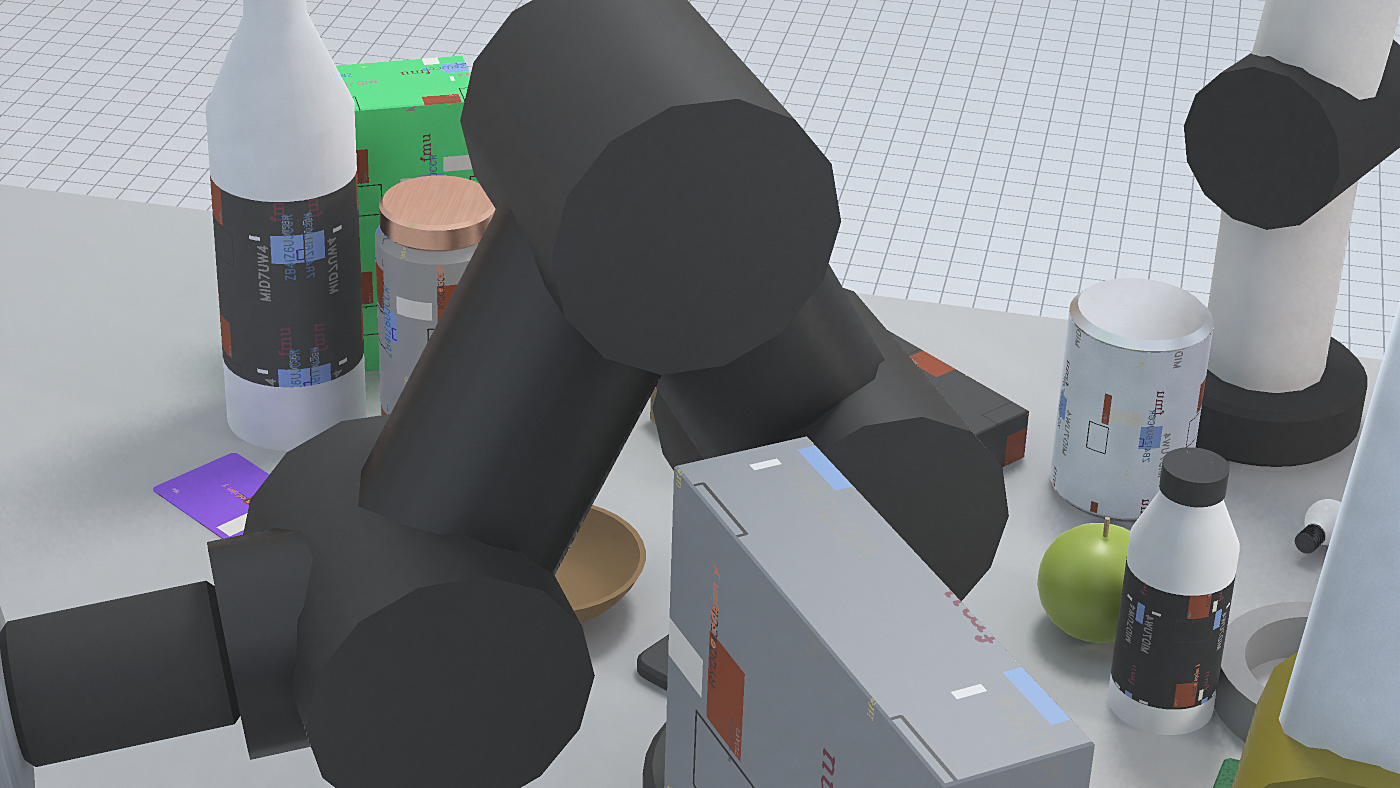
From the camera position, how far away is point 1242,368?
4.742 feet

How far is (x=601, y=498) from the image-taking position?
1.400 m

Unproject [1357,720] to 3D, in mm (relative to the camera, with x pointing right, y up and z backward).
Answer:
(226, -112, -914)

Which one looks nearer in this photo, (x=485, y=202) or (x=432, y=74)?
(x=485, y=202)

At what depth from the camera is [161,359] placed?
4.951 feet

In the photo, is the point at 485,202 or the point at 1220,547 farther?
the point at 485,202

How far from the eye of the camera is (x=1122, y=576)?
4.169 feet

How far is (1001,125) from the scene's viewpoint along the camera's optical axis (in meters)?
3.625

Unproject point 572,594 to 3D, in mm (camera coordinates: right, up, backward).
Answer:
(-63, -99, -1317)

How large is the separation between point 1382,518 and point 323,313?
67.2 cm

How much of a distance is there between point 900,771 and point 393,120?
0.746m

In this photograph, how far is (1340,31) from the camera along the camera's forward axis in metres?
1.334

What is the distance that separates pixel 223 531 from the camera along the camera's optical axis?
4.465 feet

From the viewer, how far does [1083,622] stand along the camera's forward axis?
4.191ft

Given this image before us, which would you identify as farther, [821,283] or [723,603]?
[821,283]

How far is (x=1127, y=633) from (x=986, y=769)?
496 millimetres

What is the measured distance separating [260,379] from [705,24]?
1.646 ft
